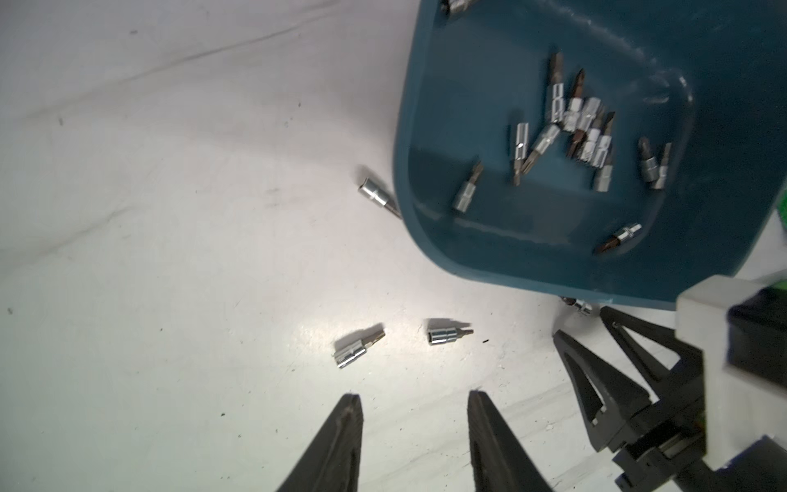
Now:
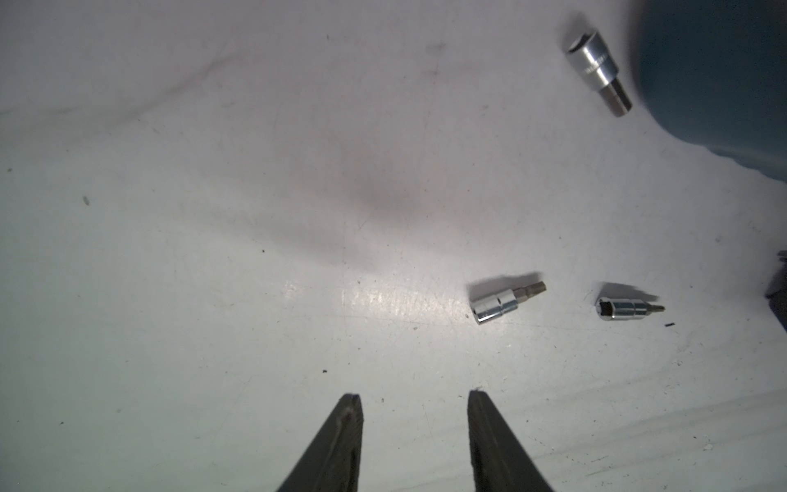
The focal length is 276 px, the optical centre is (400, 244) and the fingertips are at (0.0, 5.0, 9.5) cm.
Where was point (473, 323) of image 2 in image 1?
[339, 361]
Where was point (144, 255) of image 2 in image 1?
[60, 345]
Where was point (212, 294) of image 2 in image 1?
[120, 367]
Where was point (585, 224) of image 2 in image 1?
[402, 283]
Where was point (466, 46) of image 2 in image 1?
[293, 188]
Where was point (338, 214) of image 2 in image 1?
[218, 297]
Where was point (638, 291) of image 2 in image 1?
[454, 321]
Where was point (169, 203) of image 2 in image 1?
[82, 305]
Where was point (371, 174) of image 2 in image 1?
[240, 268]
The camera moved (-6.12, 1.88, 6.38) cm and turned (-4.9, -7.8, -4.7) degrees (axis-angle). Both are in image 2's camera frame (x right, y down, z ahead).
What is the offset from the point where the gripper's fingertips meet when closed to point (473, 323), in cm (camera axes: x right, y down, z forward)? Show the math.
Same point in image 1: (339, 361)
Lens distortion: small
Corrected for the turn = (339, 361) rotated by (4.9, 7.8, 4.7) degrees = (371, 328)
Disparity in x = 371 − 473 = -102 px
Pixels from centre = 371 − 400 = -29 px
Depth = (focal length × move right − pixels from centre × move ahead) / disparity = (276 × (-6.12) − (-29) × 6.38) / (-102) = (-1689.12 − (-185.02)) / (-102) = -1504.1 / (-102) = 14.7 cm
Right of the camera ≈ 3.9 cm
Down from the camera ≈ 3.9 cm
Offset = (right, down, depth) − fingertips = (3.9, 3.9, 14.7) − (0.0, 5.0, 9.5) = (3.9, -1.1, 5.2) cm
Would the fingertips close on that exact spot? no
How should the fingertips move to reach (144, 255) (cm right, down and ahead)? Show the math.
Same point in image 1: (60, 345)
Lens distortion: small, but non-square pixels can throw off triangulation
Depth ≈ 11.7 cm
Right of the camera = (x − centre x) × depth / focal length = (144 − 400) × 11.7 / 276 = -10.9 cm
Down from the camera = (y − centre y) × depth / focal length = (255 − 244) × 11.7 / 276 = 0.5 cm
Offset = (right, down, depth) − fingertips = (-10.9, 0.5, 11.7) − (0.0, 5.0, 9.5) = (-10.9, -4.5, 2.2) cm
Would the fingertips close on that exact spot? no
